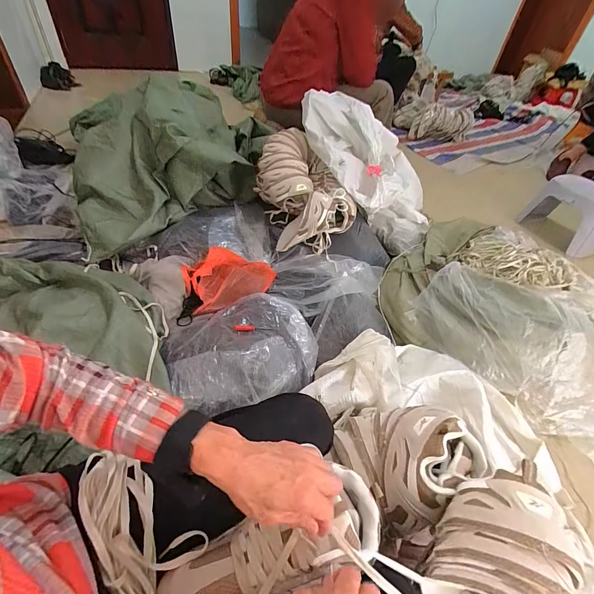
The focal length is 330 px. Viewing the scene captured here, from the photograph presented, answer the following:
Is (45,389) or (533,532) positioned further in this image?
(533,532)

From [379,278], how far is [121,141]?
0.992 meters

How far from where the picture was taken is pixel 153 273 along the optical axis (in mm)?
935

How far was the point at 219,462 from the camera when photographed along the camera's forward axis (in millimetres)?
290

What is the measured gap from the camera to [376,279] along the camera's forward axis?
1.118 m

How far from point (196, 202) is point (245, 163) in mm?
269

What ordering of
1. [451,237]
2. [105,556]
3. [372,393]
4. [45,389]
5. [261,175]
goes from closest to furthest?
1. [45,389]
2. [105,556]
3. [372,393]
4. [261,175]
5. [451,237]

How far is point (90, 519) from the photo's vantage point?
33.4 cm

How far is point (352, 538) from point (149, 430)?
0.797 feet

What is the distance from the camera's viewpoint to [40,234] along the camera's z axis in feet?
3.397

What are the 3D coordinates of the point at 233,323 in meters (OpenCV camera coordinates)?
(-0.162, 0.068, 0.841)

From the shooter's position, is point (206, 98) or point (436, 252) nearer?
point (436, 252)

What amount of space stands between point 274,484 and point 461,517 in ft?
0.794

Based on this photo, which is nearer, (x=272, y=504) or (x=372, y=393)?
(x=272, y=504)

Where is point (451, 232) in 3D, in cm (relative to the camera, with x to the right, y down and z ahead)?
(56.6, -23.5, 119.7)

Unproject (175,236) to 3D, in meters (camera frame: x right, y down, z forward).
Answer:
(-0.370, -0.184, 0.994)

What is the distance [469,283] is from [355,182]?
0.476m

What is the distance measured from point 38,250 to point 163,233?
354mm

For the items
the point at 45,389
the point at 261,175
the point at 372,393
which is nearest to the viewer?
the point at 45,389

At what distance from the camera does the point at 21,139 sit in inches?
64.29

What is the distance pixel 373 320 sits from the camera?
991mm

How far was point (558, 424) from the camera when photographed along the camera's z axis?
0.872 m

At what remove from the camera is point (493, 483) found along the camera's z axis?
390 mm
